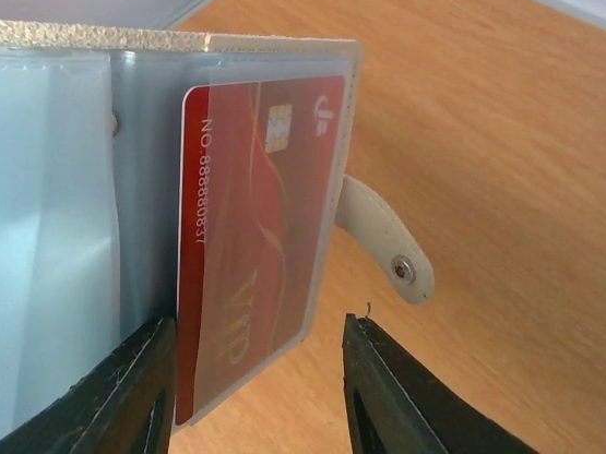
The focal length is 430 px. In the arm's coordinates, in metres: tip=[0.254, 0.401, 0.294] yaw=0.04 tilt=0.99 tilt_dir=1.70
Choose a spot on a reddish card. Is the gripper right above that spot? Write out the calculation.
Reddish card: pixel (241, 243)
Spot straight below the gripper: (313, 411)
Gap right in the picture ≈ -0.002 m
Gap up in the picture ≈ 0.018 m
Picture right, in the arm's axes = (cos(yaw), sin(yaw)) = (cos(0.04), sin(0.04)) = (0.999, 0.040)
Picture up, in the arm's axes = (-sin(yaw), cos(yaw)) = (-0.040, 0.999)
Move = gap right × picture right + gap up × picture up = -0.002 × (0.999, 0.040) + 0.018 × (-0.040, 0.999) = (-0.003, 0.018) m
Target = tip + move = (0.254, 0.401) + (-0.003, 0.018) = (0.251, 0.419) m
Length of the move = √((-0.003)² + 0.018²) = 0.018 m
Lined up (within 0.02 m)? 0.018 < 0.02, so yes
